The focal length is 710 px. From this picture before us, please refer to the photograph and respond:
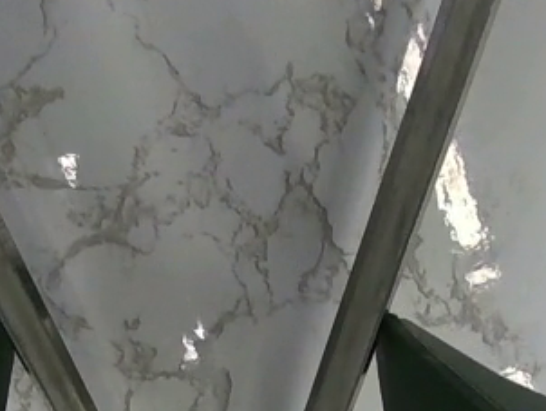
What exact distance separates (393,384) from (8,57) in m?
0.10

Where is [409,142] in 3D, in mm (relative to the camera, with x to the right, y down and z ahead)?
(28, -13, 154)

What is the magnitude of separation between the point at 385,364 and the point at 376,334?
0.02 m

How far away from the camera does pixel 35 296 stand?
6.14 inches

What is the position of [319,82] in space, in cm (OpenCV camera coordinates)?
(0.9, -2.5, 14.9)

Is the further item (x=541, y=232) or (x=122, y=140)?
(x=541, y=232)

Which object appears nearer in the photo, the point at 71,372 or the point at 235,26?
the point at 235,26

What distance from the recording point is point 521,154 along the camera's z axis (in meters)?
0.16

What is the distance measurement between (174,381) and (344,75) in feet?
0.27

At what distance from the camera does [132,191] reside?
0.15 metres

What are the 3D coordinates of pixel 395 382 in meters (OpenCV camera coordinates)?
(0.024, 0.035, 0.140)

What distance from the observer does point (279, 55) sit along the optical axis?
146mm

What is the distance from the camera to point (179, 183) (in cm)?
15.2

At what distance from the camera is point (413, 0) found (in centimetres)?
14.6

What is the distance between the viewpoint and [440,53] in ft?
0.49

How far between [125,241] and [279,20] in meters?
0.06

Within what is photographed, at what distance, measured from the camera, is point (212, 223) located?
0.514ft

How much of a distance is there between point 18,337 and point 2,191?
34 millimetres

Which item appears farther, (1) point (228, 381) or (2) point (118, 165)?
(1) point (228, 381)

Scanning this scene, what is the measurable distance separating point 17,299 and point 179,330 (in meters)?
0.04

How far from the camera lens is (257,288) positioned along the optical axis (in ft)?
0.54
